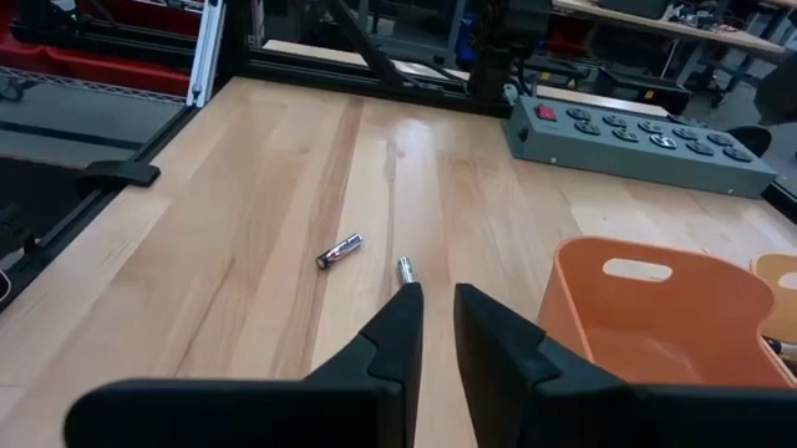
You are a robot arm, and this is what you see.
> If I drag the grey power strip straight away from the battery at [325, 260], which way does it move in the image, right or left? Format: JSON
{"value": "right"}
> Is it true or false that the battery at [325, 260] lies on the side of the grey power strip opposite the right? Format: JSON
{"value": "true"}
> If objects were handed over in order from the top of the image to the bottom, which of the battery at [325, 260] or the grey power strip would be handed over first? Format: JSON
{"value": "the grey power strip"}
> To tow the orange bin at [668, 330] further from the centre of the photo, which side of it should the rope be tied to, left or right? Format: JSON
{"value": "right"}
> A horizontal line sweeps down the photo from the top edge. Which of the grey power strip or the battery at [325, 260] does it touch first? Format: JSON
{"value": "the grey power strip"}
